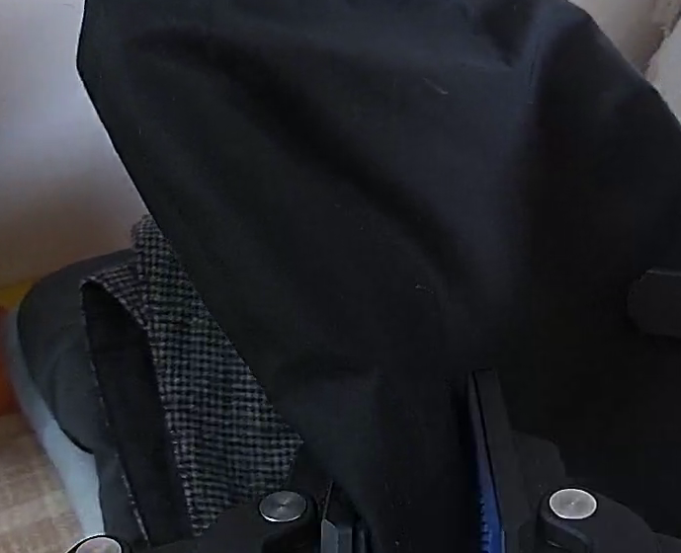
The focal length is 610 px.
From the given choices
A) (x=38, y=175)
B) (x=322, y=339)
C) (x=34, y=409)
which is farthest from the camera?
(x=38, y=175)

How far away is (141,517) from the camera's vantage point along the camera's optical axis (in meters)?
0.16

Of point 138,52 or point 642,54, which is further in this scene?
point 642,54

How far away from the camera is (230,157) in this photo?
12.2 centimetres

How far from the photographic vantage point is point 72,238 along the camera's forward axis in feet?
0.96

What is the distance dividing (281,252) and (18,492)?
7.22 inches

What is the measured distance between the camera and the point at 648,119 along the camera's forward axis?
0.528ft

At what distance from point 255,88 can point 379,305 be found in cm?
5.4

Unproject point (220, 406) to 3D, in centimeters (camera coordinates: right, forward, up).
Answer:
(-3.4, 16.6, -3.6)

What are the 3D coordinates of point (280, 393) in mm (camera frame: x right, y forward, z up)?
(-11, 111, -21)

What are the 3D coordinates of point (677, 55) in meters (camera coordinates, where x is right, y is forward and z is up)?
(0.261, 0.405, 0.173)

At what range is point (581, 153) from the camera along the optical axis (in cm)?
16.2

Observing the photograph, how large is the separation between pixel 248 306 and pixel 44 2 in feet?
0.57

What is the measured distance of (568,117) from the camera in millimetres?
161

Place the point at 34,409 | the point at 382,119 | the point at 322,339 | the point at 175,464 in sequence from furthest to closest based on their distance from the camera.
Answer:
the point at 34,409, the point at 175,464, the point at 382,119, the point at 322,339

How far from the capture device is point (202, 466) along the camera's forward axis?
15.9cm

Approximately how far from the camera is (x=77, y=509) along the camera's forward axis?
0.652 ft

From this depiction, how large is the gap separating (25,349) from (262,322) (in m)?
0.15

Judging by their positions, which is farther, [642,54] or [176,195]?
[642,54]

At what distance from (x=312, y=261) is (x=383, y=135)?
0.113 feet

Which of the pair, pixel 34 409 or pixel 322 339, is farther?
pixel 34 409

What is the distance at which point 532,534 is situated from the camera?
79 mm

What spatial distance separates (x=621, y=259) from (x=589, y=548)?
11.2 centimetres
